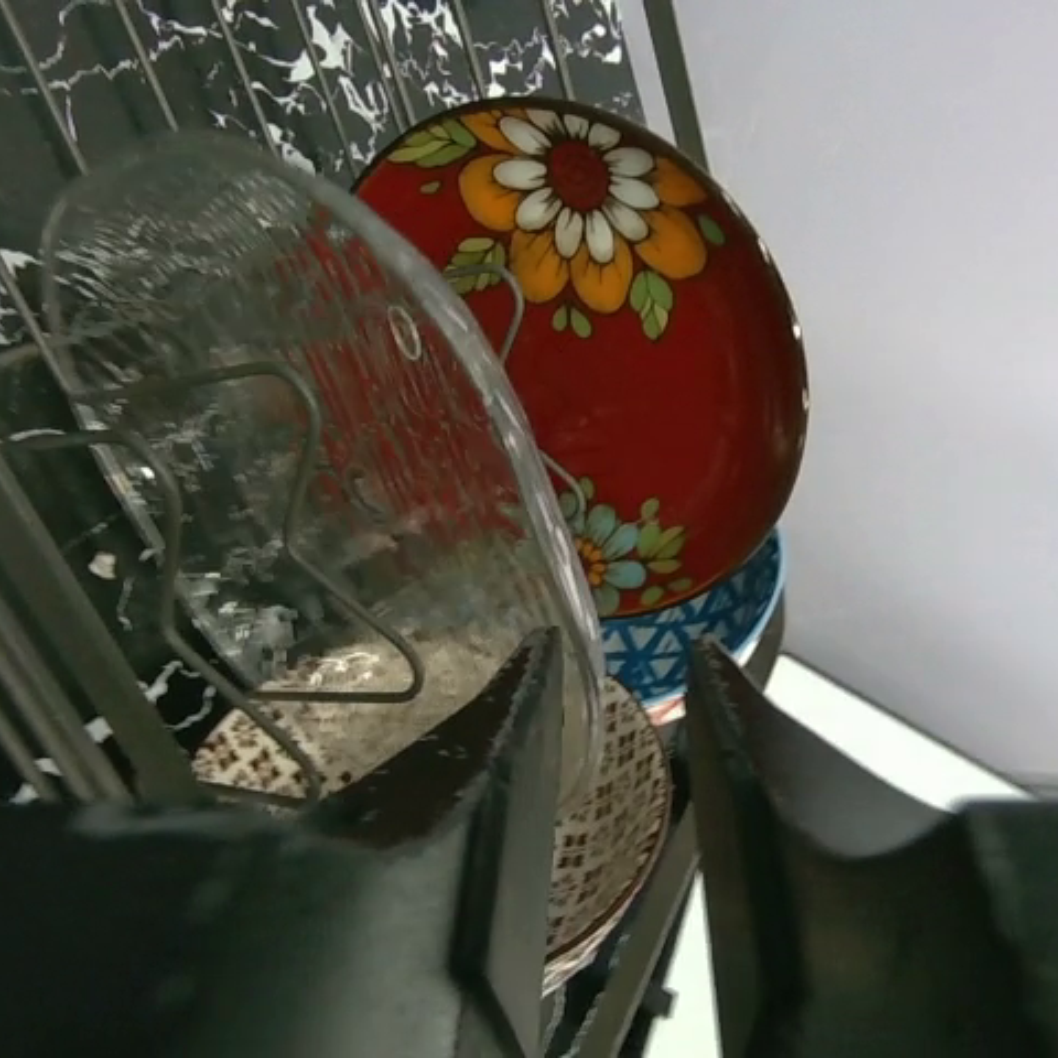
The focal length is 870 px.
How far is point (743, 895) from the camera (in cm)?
7.3
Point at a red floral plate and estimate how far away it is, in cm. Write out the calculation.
Location: (655, 369)
Endpoints: (492, 103), (752, 550)
Size in pixels = sqrt((752 - 492)^2 + (550 - 103)^2) = 517 px
Actual size ≈ 14.2 cm
Depth = focal length * actual size / size in pixels = 870 * 14.2 / 517 = 23.9 cm
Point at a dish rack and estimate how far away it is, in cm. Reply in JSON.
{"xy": [78, 78], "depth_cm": 22.1}
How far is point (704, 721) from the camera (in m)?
0.11
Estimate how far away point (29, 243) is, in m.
0.21
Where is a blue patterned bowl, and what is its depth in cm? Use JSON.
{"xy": [646, 644], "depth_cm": 27.3}
